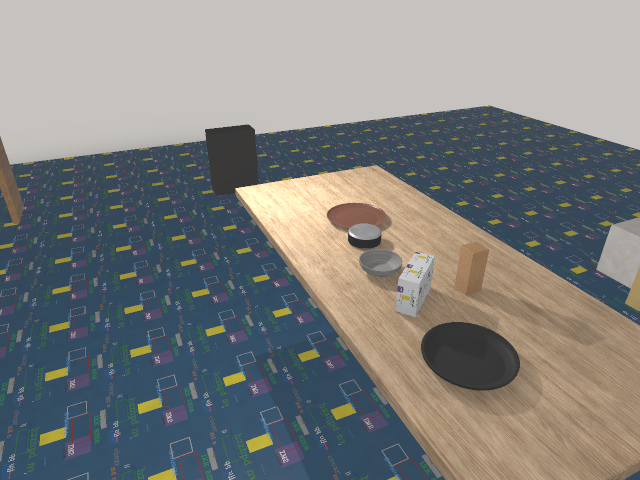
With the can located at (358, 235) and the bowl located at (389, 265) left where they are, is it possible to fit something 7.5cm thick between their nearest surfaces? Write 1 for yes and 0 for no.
0

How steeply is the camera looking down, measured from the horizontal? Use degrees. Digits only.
29

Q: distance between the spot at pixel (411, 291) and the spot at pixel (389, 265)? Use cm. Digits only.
19.1

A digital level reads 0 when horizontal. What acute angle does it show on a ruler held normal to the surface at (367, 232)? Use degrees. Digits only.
89

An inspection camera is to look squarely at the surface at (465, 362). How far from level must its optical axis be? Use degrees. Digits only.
90

